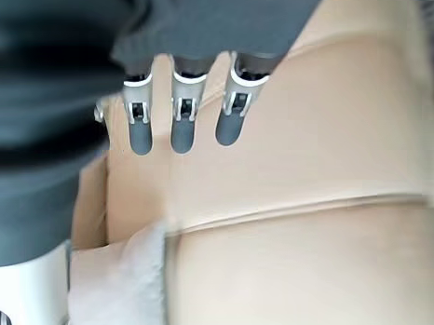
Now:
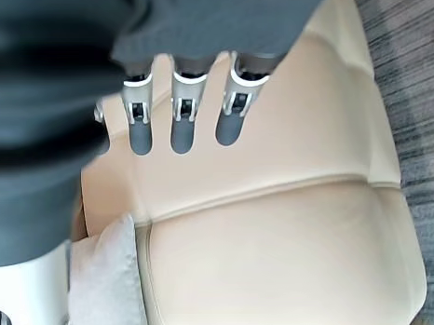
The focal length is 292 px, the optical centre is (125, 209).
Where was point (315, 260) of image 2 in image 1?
[377, 287]
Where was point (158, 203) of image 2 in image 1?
[191, 214]
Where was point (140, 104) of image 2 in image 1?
on the gripper
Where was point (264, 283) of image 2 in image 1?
[314, 309]
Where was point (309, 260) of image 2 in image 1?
[371, 286]
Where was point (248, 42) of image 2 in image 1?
on the gripper
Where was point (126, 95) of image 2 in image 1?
on the gripper
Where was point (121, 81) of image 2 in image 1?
on the gripper
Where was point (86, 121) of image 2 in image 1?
on the gripper
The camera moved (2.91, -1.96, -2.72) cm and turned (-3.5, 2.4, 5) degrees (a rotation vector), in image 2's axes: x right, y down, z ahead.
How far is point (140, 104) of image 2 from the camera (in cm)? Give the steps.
Same point in image 1: it moves with the camera, so can't triangulate
Depth ≈ 15.3 cm
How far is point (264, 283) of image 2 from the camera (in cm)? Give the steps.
Same point in image 1: (314, 309)
Lens distortion: small
Corrected for the turn = (314, 309) rotated by (3.5, -2.4, -5) degrees = (301, 272)
Disparity in x = 301 - 264 = 37 px
Pixels from centre = 301 - 125 = 176 px
Depth = (focal length · move right - pixels from centre · move ahead) / disparity = (292 · 2.91 - 176 · (-2.72)) / 37 = (849.72 - (-478.72)) / 37 = 1328.44 / 37 = 35.9 cm
